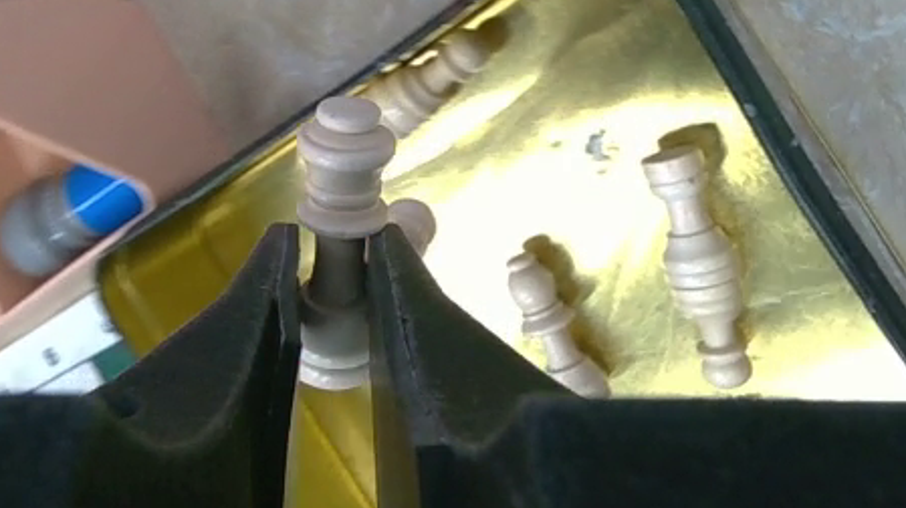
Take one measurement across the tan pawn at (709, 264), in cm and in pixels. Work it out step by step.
Physical span: about 1.5 cm
Endpoints: (669, 278), (734, 256)
Span in pixels = sqrt((734 - 669)^2 + (278 - 256)^2) = 69 px
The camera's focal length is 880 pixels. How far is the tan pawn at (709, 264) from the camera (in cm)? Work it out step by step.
Distance from the camera = focal length * physical span / span in pixels = 880 * 1.5 / 69 = 19.1 cm
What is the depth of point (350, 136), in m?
0.135
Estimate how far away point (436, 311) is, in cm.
10.2
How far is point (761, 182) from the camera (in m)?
0.203
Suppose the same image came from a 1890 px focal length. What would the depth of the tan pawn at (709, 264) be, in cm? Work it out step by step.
Distance from the camera = focal length * physical span / span in pixels = 1890 * 1.5 / 69 = 41.1 cm
